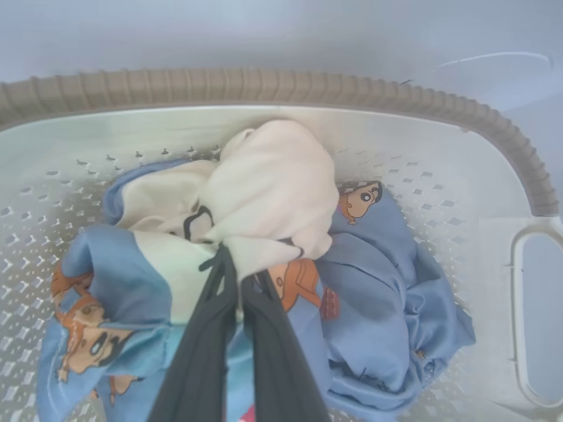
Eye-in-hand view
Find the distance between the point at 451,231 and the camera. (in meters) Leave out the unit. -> 0.181
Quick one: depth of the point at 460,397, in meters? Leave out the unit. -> 0.191
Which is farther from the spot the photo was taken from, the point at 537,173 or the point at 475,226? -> point at 475,226
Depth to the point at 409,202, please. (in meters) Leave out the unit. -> 0.186
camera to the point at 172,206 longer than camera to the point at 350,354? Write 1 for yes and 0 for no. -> 0
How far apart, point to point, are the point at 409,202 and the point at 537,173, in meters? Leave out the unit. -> 0.063
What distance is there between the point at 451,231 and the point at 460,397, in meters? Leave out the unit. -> 0.105
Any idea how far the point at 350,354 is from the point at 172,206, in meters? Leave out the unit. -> 0.116
